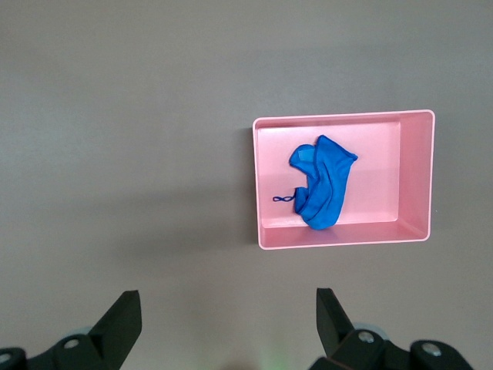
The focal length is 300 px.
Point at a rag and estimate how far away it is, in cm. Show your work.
Pixel: (323, 181)
Opposite edges: (304, 221), (329, 138)
Span in pixels = √((329 - 304)² + (221 - 138)²) = 87 px
Actual span ≈ 17.7 cm
Distance = focal length · actual span / span in pixels = 300 · 17.7 / 87 = 61.0 cm
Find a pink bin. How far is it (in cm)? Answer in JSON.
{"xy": [417, 176], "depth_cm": 57.4}
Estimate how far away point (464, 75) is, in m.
0.595
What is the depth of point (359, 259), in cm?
65.7
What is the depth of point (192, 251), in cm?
65.6
